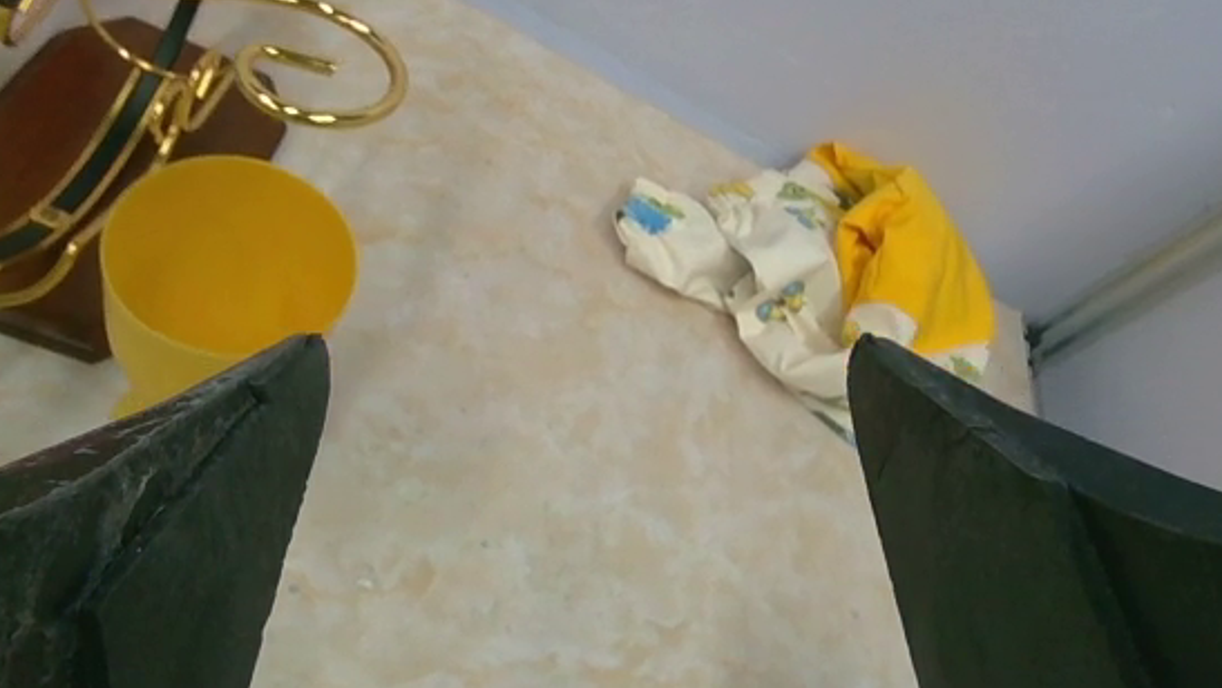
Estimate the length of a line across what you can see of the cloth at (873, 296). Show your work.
Physical size ≈ 22.9 cm
Edge pixels: (727, 183), (976, 376)
Size in the image = √((976 - 727)² + (376 - 183)²) = 315 px
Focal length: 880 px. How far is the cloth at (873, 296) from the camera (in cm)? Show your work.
Distance = focal length × physical size / size in the image = 880 × 22.9 / 315 = 64.0 cm
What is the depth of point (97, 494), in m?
0.080
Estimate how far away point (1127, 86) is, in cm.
65.2
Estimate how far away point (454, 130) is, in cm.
61.1
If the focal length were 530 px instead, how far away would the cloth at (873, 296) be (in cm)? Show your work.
Distance = focal length × physical size / size in the image = 530 × 22.9 / 315 = 38.5 cm
